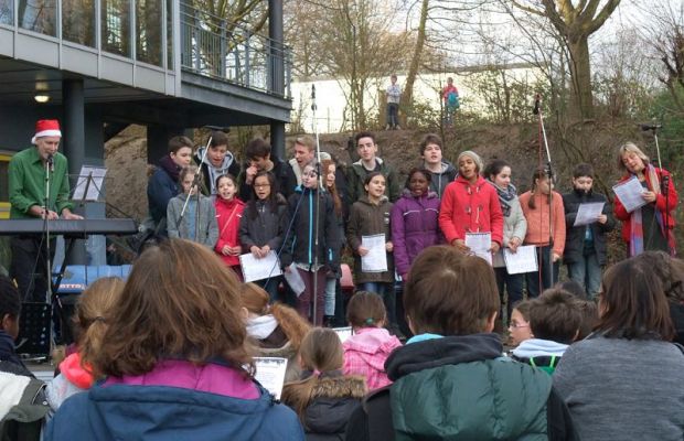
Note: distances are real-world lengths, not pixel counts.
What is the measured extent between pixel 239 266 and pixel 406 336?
1.87 meters

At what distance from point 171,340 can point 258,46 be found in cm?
2245

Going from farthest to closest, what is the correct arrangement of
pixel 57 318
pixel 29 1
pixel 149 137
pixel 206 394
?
pixel 149 137 → pixel 29 1 → pixel 57 318 → pixel 206 394

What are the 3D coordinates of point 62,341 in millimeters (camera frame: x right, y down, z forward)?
(-2399, 1036, 9305)

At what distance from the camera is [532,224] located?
1180 centimetres

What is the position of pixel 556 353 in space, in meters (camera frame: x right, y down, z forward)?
(0.90, 0.56, 4.57)

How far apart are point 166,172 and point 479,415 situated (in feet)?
28.9

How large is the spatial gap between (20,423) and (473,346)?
59.9 inches

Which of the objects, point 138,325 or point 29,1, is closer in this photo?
point 138,325

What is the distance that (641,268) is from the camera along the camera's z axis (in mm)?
4035

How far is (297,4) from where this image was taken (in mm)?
31828

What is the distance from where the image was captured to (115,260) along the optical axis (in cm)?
1642

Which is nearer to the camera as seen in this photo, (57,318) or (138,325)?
(138,325)

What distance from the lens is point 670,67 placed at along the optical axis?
67.5 feet

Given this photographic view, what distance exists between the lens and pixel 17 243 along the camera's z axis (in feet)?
32.5

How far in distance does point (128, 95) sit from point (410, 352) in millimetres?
16349

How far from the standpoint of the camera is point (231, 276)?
8.92ft

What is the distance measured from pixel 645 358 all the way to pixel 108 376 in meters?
2.03

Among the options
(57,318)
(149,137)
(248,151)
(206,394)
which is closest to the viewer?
(206,394)

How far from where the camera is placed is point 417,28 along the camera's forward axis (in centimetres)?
3031

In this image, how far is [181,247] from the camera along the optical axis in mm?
2725

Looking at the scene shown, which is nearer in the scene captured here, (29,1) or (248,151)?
(248,151)

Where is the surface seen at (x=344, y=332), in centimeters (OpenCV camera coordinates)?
(2, 78, 758)
